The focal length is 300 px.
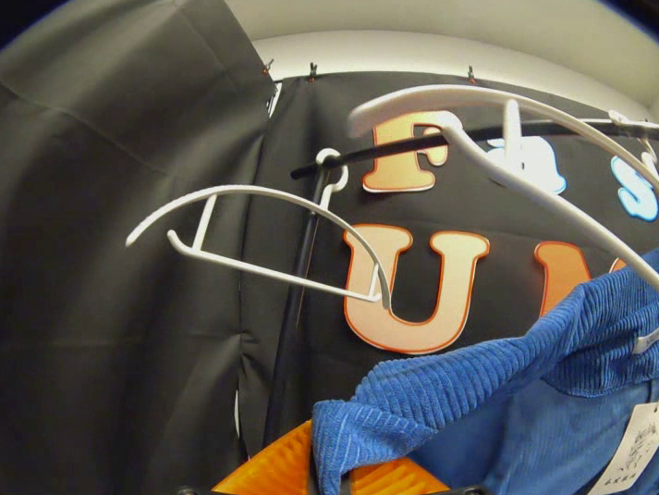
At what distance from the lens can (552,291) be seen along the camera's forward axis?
484 mm

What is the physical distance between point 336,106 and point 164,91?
0.552 meters

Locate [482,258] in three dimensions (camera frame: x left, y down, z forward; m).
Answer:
(-0.327, 0.019, 0.576)

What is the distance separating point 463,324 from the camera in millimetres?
544

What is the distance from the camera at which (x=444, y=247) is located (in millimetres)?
607

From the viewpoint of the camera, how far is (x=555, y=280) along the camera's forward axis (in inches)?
19.21

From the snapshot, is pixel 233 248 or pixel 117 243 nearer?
pixel 117 243

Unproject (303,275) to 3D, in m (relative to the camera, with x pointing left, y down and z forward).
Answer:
(0.030, 0.036, 0.338)

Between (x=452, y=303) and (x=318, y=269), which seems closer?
(x=452, y=303)

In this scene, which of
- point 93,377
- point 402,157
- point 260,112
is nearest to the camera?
point 93,377

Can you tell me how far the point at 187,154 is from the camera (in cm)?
59.9

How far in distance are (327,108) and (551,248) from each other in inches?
31.17

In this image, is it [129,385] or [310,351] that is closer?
[129,385]

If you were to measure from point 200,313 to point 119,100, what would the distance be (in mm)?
567

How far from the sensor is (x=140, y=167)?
0.465 meters

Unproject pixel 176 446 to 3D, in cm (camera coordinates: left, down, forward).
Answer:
(36.8, 51.4, 47.4)

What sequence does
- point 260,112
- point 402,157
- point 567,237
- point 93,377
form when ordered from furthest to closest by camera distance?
point 260,112 → point 402,157 → point 567,237 → point 93,377

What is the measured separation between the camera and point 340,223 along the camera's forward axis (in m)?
0.384

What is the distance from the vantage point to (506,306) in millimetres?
525

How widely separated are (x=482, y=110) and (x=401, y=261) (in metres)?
0.599

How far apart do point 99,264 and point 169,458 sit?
1.716 ft

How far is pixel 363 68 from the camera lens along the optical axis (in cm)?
93.2

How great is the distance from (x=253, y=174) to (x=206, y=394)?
730 mm
